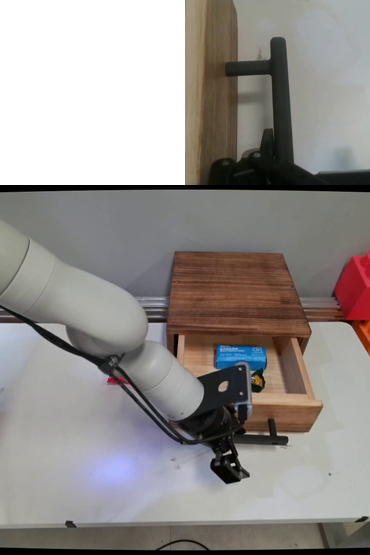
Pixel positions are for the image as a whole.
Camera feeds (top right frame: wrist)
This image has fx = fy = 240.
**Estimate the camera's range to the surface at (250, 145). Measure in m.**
Its depth is about 0.258 m.

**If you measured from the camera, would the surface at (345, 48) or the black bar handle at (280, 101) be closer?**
The black bar handle at (280, 101) is closest.

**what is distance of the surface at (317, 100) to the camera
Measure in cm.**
Approximately 26.9 cm.

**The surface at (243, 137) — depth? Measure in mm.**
I'd say 261 mm.

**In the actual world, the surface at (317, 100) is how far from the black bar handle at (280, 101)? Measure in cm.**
It's about 8.9 cm.

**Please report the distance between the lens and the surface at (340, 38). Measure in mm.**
The camera is 294 mm from the surface at (340, 38).

